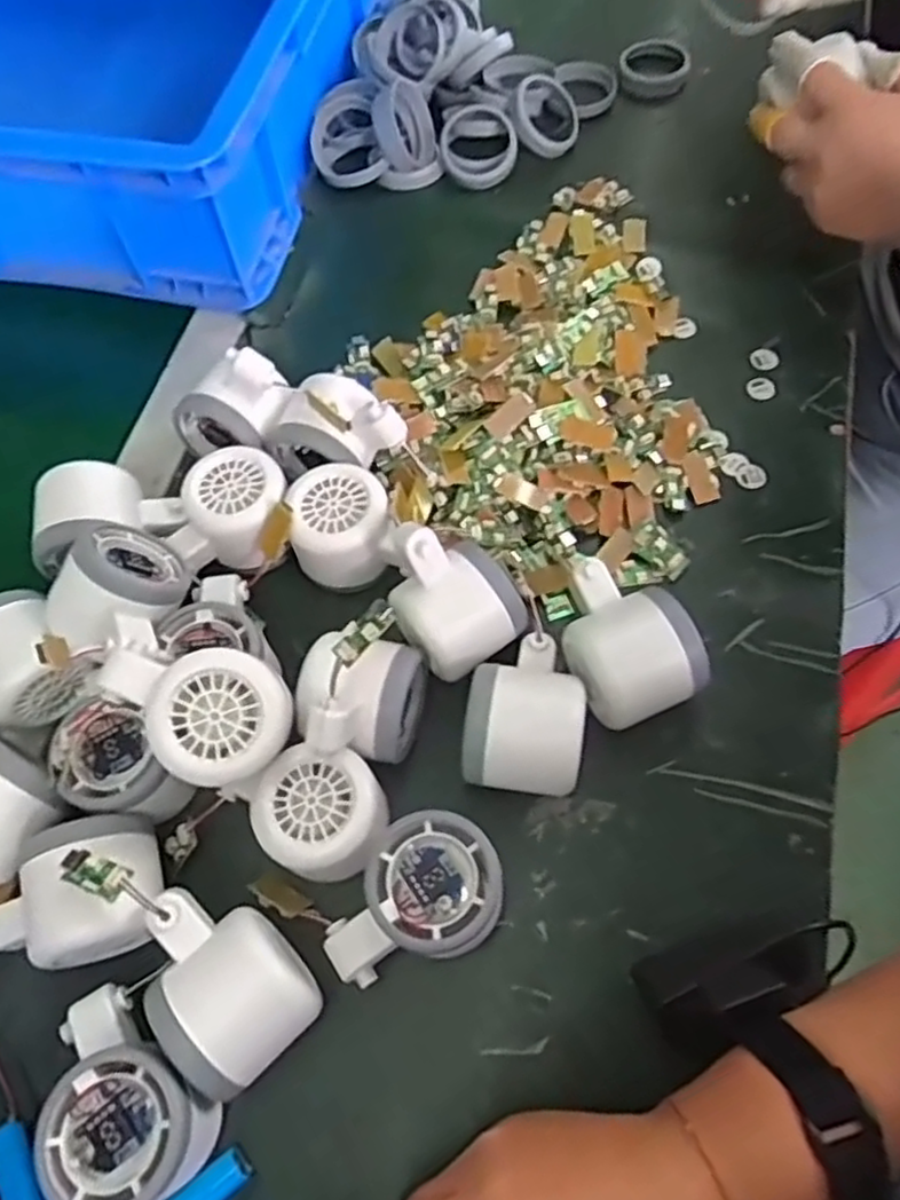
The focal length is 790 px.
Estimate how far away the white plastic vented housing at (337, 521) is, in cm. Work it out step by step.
Edge pixels: (340, 464), (340, 592)
Actual size ≈ 7.3 cm
Apparent size = 592 − 464 = 128 px
Distance = focal length × actual size / apparent size = 790 × 7.3 / 128 = 45.1 cm
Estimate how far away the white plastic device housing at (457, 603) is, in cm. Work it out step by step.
Edge pixels: (398, 526), (493, 656)
Actual size ≈ 8.3 cm
Apparent size = √((493 − 398)² + (656 − 526)²) = 161 px
Distance = focal length × actual size / apparent size = 790 × 8.3 / 161 = 40.7 cm
